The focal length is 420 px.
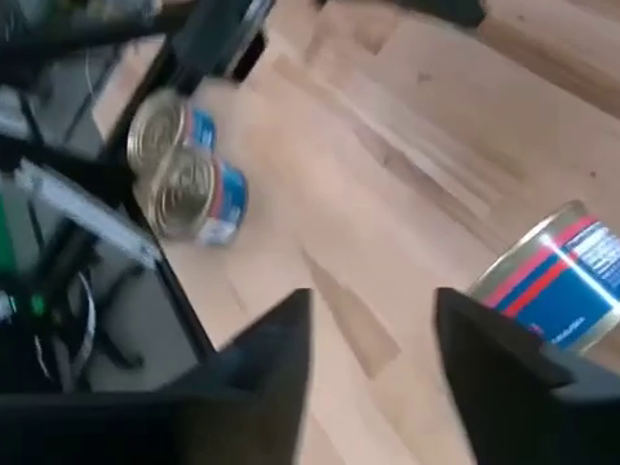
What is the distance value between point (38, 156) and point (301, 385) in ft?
1.471

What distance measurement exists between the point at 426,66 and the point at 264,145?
156 millimetres

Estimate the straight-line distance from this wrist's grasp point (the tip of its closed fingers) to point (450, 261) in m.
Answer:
0.163

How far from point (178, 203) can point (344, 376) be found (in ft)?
0.679

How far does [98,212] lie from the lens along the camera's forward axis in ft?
1.437

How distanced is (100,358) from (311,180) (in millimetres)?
1960

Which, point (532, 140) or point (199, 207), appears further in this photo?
point (199, 207)

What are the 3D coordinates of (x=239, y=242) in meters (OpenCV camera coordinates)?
(-0.061, 0.009, 0.375)

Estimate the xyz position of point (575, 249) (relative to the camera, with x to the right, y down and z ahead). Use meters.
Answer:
(0.100, 0.007, 0.150)

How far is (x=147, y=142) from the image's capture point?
41.8 centimetres

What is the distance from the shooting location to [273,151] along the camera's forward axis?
370mm

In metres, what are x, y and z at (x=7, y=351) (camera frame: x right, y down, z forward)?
(-1.318, 0.522, 1.909)

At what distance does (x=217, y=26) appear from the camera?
169mm

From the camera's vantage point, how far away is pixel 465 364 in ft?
0.274

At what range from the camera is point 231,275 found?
37.2cm

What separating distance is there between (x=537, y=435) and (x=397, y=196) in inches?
9.31

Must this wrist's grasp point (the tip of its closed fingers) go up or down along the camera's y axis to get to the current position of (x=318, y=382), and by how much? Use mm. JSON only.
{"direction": "down", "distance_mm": 88}

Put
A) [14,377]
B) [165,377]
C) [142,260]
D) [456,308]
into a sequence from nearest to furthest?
[456,308], [142,260], [165,377], [14,377]

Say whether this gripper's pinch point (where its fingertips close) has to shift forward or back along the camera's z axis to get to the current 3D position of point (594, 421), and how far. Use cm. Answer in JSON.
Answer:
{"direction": "back", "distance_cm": 6.1}

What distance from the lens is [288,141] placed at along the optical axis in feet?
1.187

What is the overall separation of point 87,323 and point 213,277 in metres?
1.818

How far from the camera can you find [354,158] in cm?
31.6

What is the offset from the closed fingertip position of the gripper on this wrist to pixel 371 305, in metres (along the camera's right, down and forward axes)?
(0.024, 0.031, 0.175)

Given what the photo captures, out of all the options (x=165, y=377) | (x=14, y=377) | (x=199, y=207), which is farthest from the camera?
(x=14, y=377)

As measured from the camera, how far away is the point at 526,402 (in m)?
0.062

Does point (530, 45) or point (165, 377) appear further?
point (165, 377)

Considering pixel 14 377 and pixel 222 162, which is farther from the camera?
pixel 14 377
